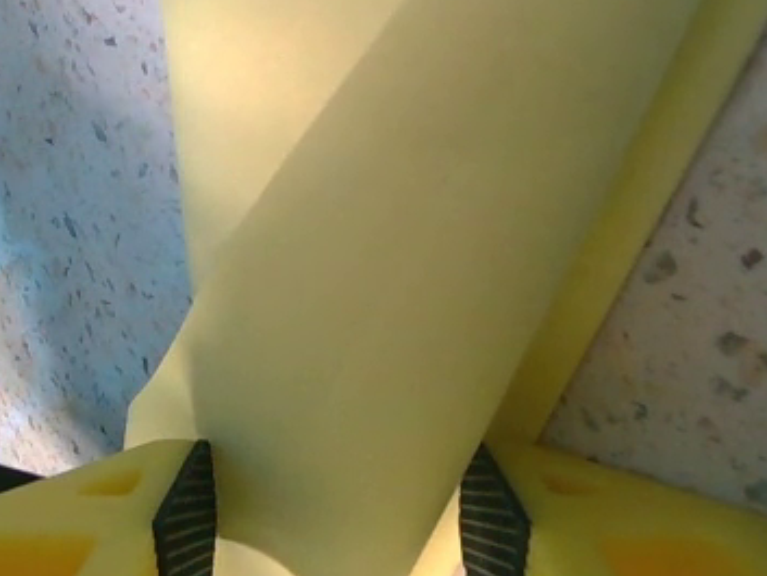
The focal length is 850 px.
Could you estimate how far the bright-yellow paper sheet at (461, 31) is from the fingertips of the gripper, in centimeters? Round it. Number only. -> 5
